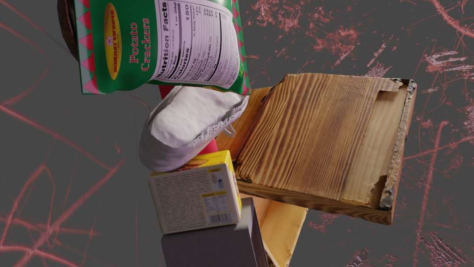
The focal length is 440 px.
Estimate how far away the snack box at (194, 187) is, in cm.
58.0
